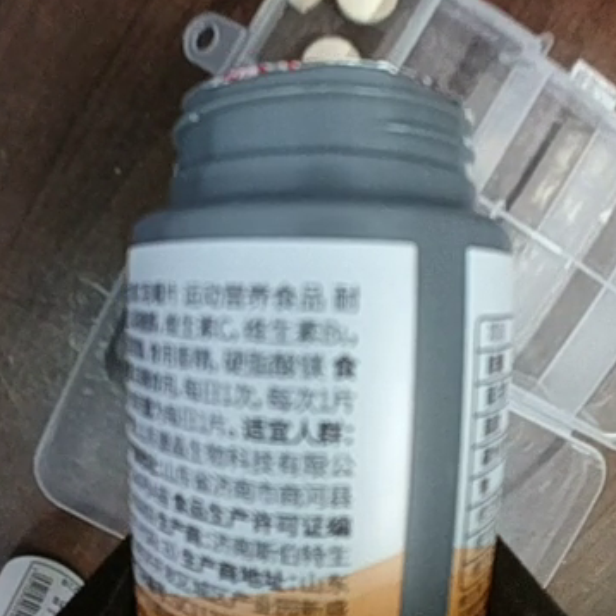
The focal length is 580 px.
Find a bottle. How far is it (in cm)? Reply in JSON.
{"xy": [317, 339], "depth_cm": 5.5}
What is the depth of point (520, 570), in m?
0.076
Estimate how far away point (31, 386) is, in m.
0.138
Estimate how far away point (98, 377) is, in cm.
13.7
